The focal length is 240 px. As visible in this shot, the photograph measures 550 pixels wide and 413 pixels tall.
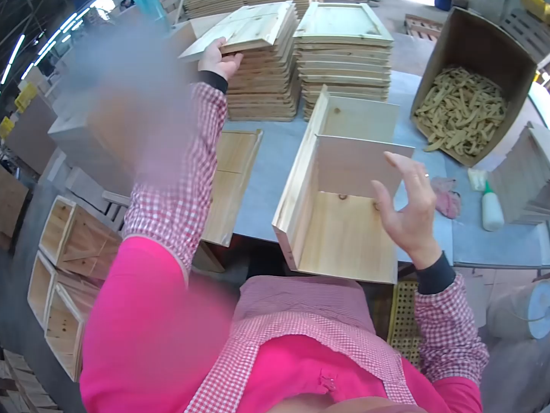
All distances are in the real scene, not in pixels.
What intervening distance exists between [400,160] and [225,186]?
0.461 meters

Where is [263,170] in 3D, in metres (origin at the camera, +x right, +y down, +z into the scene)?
(-0.033, -0.099, 0.654)

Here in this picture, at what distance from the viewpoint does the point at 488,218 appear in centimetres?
42.1

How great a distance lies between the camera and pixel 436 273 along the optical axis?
0.262m

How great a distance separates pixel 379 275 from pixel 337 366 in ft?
0.954

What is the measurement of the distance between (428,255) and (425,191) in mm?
91

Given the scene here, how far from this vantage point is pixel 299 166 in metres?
0.362

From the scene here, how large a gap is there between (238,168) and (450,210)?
1.910 ft

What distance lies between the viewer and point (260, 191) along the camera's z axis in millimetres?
625

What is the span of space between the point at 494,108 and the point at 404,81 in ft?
1.347

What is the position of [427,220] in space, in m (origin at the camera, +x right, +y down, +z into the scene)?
(0.193, 0.020, 0.253)

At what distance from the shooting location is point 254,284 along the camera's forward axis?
0.668 metres

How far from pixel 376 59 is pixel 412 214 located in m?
0.416

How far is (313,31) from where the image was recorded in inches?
18.19

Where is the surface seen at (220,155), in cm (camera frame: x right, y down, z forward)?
(-15.8, -14.7, 65.9)

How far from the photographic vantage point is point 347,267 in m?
0.470

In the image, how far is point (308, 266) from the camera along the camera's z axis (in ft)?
1.590

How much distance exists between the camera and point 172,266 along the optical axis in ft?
0.694
